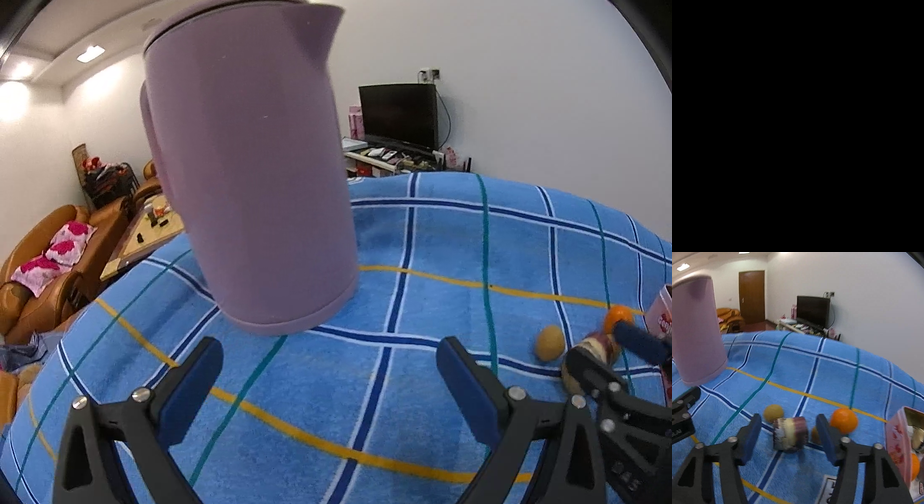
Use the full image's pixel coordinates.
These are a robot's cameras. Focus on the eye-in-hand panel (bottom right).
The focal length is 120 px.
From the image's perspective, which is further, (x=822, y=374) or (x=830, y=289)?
(x=830, y=289)

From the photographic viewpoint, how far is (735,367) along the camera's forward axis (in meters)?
0.241

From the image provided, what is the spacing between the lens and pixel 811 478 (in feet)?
0.313

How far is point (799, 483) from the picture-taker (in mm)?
89

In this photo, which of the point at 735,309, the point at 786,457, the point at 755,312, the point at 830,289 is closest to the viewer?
the point at 786,457

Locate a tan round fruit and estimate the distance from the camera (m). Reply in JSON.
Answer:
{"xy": [773, 412], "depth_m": 0.145}

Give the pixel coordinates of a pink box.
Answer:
[897, 446]

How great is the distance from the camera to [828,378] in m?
0.207

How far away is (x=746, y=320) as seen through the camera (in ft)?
11.810

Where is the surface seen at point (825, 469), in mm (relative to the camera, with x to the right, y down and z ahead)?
(35, 104, 105)

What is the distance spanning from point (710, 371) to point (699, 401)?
0.073m

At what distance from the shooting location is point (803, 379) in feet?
0.700

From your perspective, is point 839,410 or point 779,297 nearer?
point 839,410

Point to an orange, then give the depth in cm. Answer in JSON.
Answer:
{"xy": [844, 420], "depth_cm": 13.4}

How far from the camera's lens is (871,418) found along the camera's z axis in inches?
6.52

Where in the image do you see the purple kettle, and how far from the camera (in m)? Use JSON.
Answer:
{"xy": [693, 337], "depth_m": 0.145}

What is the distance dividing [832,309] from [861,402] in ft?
5.374

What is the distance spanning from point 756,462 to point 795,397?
0.117 m

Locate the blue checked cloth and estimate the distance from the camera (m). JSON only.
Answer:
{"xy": [806, 372], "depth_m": 0.217}

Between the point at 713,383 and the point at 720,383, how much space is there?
0.082 ft

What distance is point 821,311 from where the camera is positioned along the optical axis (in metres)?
1.451

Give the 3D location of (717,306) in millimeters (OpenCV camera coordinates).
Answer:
(-2581, -2471, 2740)
